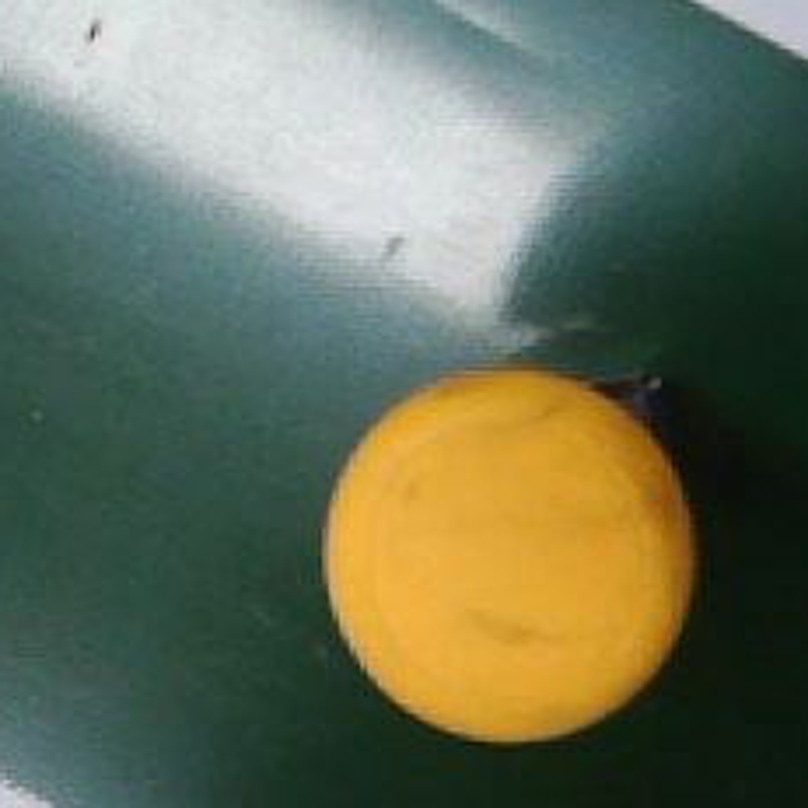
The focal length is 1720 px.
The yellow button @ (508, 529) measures 33 mm across.
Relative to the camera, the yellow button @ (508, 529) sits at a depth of 152 mm.
